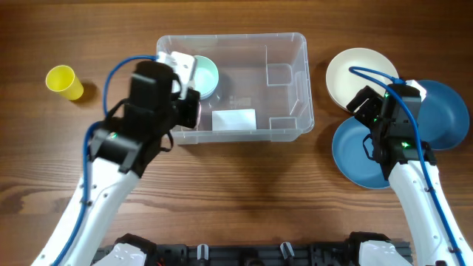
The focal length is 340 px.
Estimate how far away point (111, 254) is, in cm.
62.4
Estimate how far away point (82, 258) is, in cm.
41.2
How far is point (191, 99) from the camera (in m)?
0.602
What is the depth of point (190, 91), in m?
0.613
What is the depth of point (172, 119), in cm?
56.8
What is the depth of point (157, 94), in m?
0.494
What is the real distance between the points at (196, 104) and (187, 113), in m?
0.026
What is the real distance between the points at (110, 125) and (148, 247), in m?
0.329
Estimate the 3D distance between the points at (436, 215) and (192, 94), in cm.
42.5
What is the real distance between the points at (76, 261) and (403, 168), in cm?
48.6
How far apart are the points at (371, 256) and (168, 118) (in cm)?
45.5
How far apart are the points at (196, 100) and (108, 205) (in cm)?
24.4
